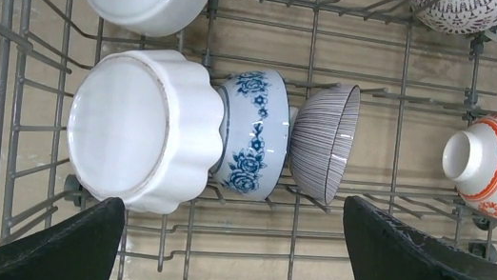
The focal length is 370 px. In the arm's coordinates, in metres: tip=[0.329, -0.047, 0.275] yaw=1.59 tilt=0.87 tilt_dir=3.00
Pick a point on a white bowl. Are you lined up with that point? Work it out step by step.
White bowl: pixel (144, 138)
Going straight down, the gripper lands at: (207, 179)
Error right in the image ≈ -0.046 m
Error up in the image ≈ 0.031 m
Image right, in the arm's axes = (cos(yaw), sin(yaw)) = (cos(1.59), sin(1.59)) = (-0.019, 1.000)
Image up, in the arm's axes = (-sin(yaw), cos(yaw)) = (-1.000, -0.019)
Move = error right × image right + error up × image up = -0.046 × (-0.019, 1.000) + 0.031 × (-1.000, -0.019) = (-0.030, -0.047) m
Target = tip + move = (0.329, -0.047) + (-0.030, -0.047) = (0.299, -0.094) m
Length of the move = √((-0.030)² + (-0.047)²) = 0.056 m
Lined up (within 0.02 m)? 0.056 ≥ 0.02, so no
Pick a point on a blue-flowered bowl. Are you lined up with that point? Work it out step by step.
Blue-flowered bowl: pixel (253, 130)
Going straight down, the gripper lands at: (207, 179)
Error right in the image ≈ 0.034 m
Error up in the image ≈ 0.038 m
Image right, in the arm's axes = (cos(yaw), sin(yaw)) = (cos(1.59), sin(1.59)) = (-0.019, 1.000)
Image up, in the arm's axes = (-sin(yaw), cos(yaw)) = (-1.000, -0.019)
Move = error right × image right + error up × image up = 0.034 × (-0.019, 1.000) + 0.038 × (-1.000, -0.019) = (-0.039, 0.033) m
Target = tip + move = (0.329, -0.047) + (-0.039, 0.033) = (0.290, -0.014) m
Length of the move = √((-0.039)² + 0.033²) = 0.051 m
Lined up (within 0.02 m)? 0.051 ≥ 0.02, so no
